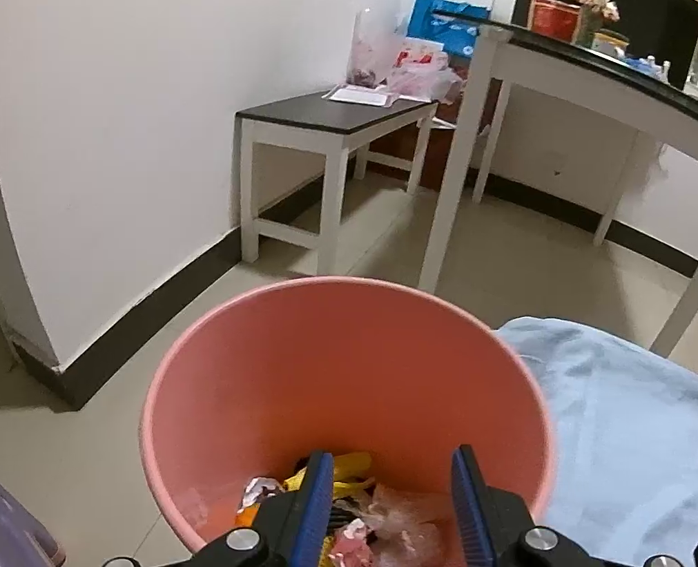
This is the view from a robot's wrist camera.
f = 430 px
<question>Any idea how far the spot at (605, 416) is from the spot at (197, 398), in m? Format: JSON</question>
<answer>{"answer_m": 0.285}</answer>
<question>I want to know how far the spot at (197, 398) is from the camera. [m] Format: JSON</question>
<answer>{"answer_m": 0.250}</answer>
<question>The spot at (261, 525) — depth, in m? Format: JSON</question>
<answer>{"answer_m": 0.081}</answer>
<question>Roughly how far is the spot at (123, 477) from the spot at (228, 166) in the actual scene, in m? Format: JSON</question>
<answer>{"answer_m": 0.784}</answer>
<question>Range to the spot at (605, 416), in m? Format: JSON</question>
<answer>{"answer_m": 0.258}</answer>
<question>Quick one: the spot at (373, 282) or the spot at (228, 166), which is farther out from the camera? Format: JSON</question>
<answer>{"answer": "spot at (228, 166)"}</answer>
